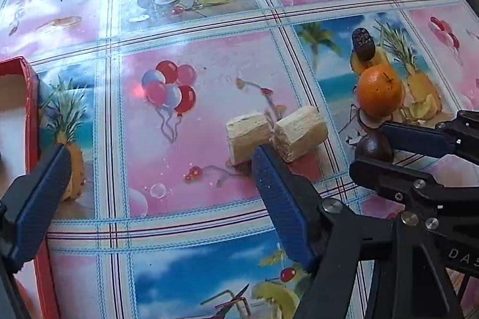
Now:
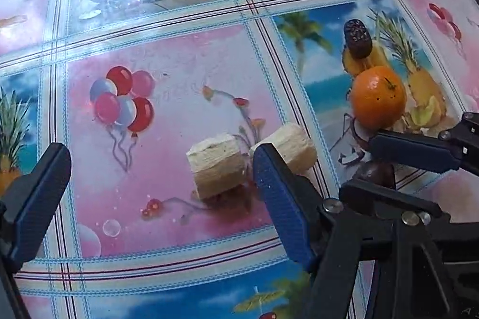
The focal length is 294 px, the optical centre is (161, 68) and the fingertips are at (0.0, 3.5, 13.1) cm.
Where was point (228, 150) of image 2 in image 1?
[258, 122]
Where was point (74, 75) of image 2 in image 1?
[127, 67]
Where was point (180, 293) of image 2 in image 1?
[214, 248]
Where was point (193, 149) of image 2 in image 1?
[230, 121]
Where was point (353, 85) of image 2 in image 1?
[358, 81]
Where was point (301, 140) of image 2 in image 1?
[315, 117]
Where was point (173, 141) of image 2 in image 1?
[212, 120]
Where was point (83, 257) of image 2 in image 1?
[131, 217]
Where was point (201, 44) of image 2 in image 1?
[234, 46]
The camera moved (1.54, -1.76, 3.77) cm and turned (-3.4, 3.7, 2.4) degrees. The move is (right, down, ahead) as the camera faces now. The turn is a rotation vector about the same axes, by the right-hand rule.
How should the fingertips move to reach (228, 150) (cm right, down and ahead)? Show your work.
Same point in image 1: (258, 122)
Lens distortion: small
With the camera's turn undone = (258, 122) rotated by (3.4, -3.7, -2.4) degrees = (238, 100)
Parallax in y = 100 - 150 = -50 px
Pixels from centre = 100 - 68 = 32 px
Depth = (focal length · move down - pixels from centre · move ahead) / parallax = (294 · (-1.76) - 32 · 3.77) / (-50) = (-517.44 - 120.64) / (-50) = -638.08 / (-50) = 12.8 cm
Right of the camera ≈ 3.0 cm
Down from the camera ≈ 3.8 cm
From the fingertips = (right, down, depth) - fingertips = (3.0, 3.8, 12.8) - (0.0, 3.5, 13.1) = (3.0, 0.3, -0.3) cm
Is that point where the fingertips would close? maybe
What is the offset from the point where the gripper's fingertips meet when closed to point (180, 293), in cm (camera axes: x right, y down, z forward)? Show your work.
Same point in image 1: (214, 248)
Lens distortion: too large to triangulate
Estimated depth ≈ 11.2 cm
Right of the camera ≈ 0.9 cm
Down from the camera ≈ 11.0 cm
From the fingertips = (right, down, depth) - fingertips = (0.9, 11.0, 11.2) - (0.0, 3.5, 13.1) = (0.9, 7.5, -1.9) cm
Is that point where the fingertips would close? no
